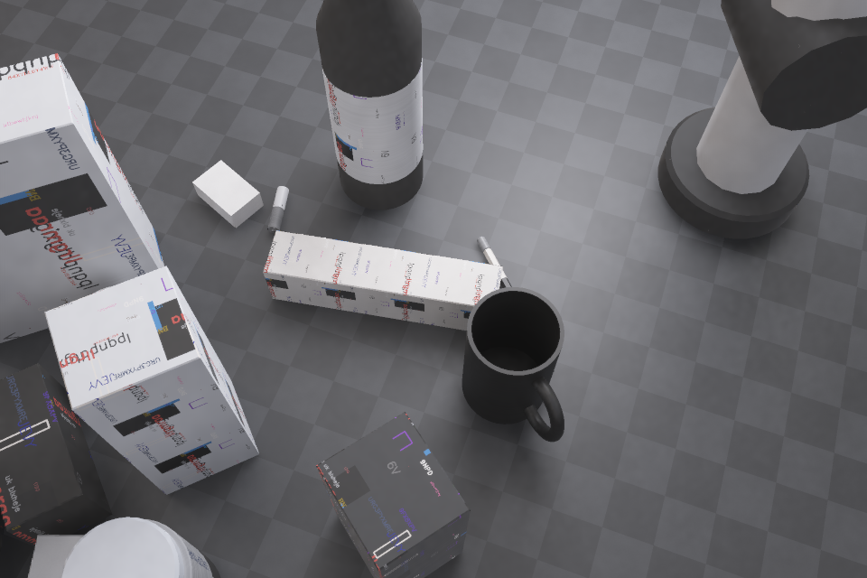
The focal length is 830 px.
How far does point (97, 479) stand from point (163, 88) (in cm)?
38.7

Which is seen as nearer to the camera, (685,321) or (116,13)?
(685,321)

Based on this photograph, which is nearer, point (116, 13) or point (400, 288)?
point (400, 288)

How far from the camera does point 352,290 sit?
66.1 cm

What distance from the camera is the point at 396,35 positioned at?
575 millimetres

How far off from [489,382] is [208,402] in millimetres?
192

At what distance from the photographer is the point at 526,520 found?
61.7cm

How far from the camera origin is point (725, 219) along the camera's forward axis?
70.5 cm

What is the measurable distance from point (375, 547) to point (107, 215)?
1.006ft

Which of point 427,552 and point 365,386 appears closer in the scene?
point 427,552

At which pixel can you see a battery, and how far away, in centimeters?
[278, 209], 73.2 centimeters

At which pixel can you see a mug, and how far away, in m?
(514,345), 0.673 m

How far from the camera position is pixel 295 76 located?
0.817 metres

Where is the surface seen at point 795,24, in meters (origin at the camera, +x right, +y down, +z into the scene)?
(0.239, -0.175, 0.551)

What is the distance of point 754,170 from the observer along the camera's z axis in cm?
68.2

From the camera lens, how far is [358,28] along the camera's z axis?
0.565 metres

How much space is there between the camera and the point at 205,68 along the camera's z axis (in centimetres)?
82.2

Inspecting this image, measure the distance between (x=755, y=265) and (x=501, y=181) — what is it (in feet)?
0.765

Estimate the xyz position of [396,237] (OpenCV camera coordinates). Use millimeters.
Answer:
(-32, -45, 731)
